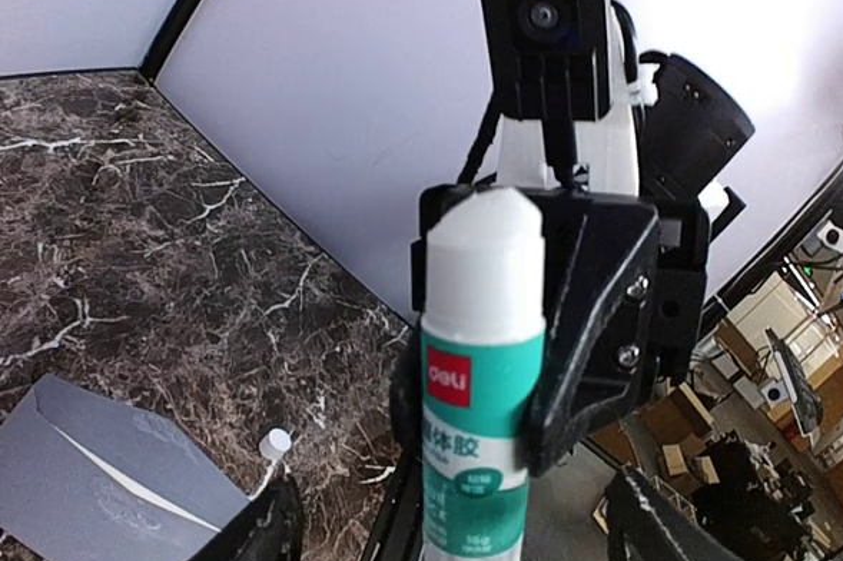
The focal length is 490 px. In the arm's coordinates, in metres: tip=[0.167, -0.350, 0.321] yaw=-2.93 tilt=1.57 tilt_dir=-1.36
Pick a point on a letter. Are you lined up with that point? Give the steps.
Letter: pixel (136, 498)
Going straight down, the gripper lands at: (457, 498)
Gap right in the picture ≈ -0.050 m
Gap up in the picture ≈ 0.112 m
Picture right, in the arm's axes = (cos(yaw), sin(yaw)) = (cos(-2.93), sin(-2.93)) = (-0.978, -0.210)
Picture up, in the arm's axes = (-sin(yaw), cos(yaw)) = (0.210, -0.978)
Move = gap right * picture right + gap up * picture up = -0.050 * (-0.978, -0.210) + 0.112 * (0.210, -0.978) = (0.072, -0.099) m
Goal = tip + move = (0.167, -0.350) + (0.072, -0.099) = (0.239, -0.449) m
Length of the move = sqrt(0.072^2 + (-0.099)^2) = 0.122 m
Lined up (within 0.02 m)? 0.122 >= 0.02, so no
